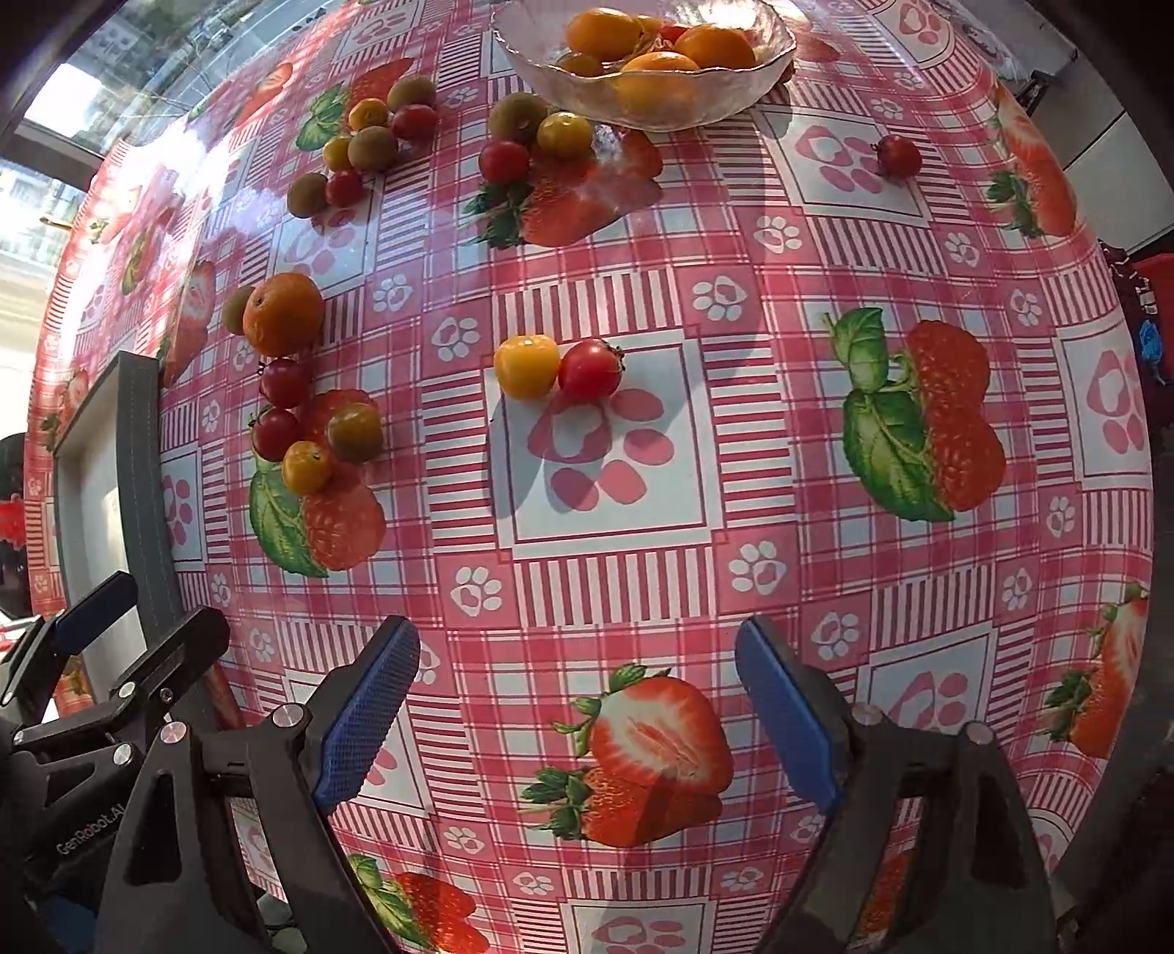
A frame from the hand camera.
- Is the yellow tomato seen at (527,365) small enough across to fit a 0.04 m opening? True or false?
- true
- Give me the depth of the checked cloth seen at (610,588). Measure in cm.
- roughly 15.1 cm
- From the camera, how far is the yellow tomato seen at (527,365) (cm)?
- roughly 13.8 cm
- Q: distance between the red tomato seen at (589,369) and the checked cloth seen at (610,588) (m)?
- roughly 0.072 m
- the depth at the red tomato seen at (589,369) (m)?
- roughly 0.136 m
